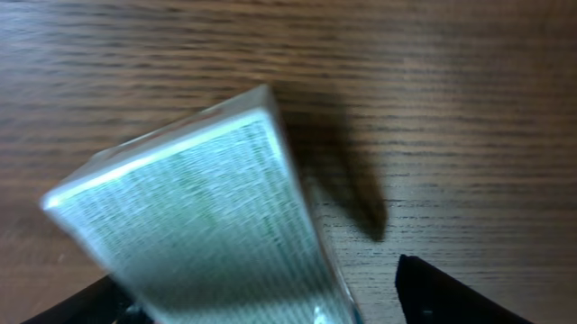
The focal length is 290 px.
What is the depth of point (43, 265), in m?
0.10
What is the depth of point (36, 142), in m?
0.08
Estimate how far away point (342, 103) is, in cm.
8.2
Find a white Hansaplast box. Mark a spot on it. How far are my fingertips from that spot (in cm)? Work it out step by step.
Where the fingertips would meet: at (285, 268), depth ≈ 9.5 cm
White Hansaplast box: at (181, 207), depth ≈ 6.0 cm
Forward = object depth - fingertip depth = 6.0 - 9.5 = -3.5 cm
Right of the fingertips ≈ -2.1 cm
Down from the fingertips ≈ -2.5 cm
Distance = √(forward² + right² + down²) = √((-3.5)² + (-2.1)² + (-2.5)²) = 4.8 cm
